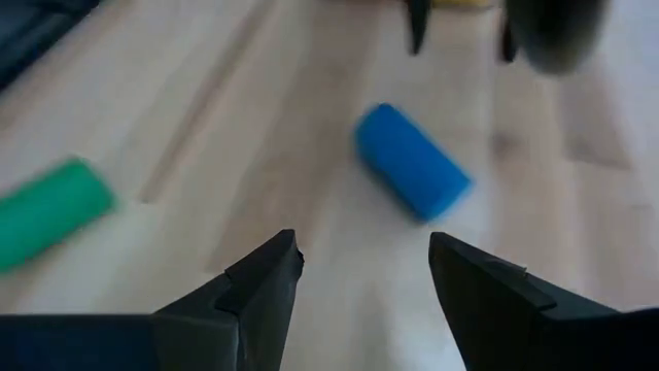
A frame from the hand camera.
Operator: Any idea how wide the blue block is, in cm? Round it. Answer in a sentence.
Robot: A grasp on the blue block requires a jaw opening of about 3 centimeters.
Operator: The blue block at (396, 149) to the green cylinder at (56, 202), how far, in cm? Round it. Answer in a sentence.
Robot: As the crow flies, the blue block at (396, 149) to the green cylinder at (56, 202) is 17 centimeters.
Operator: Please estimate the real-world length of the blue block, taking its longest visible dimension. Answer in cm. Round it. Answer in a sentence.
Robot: The true length of the blue block, not its pixel size, is 6 centimeters.
